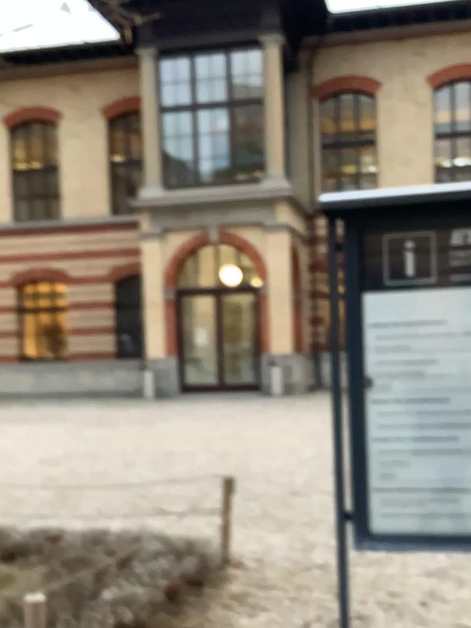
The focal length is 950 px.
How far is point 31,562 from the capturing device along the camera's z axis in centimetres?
489

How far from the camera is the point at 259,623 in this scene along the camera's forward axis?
15.6 feet

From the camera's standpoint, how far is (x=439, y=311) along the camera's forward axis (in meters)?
3.06

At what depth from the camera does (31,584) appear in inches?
181

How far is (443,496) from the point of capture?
3029 mm
